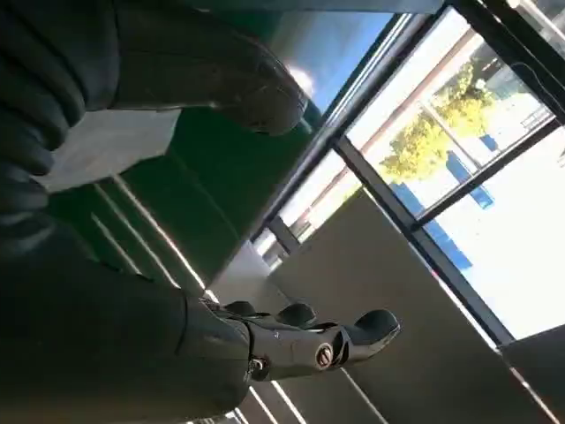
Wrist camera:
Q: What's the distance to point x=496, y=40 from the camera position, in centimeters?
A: About 230 centimeters
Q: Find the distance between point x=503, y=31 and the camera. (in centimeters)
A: About 227 centimeters
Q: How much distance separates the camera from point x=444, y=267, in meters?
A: About 3.01 meters
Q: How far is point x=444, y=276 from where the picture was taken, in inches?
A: About 118 inches
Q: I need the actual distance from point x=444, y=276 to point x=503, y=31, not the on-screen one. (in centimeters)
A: About 180 centimeters
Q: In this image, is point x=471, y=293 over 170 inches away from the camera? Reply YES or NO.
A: NO
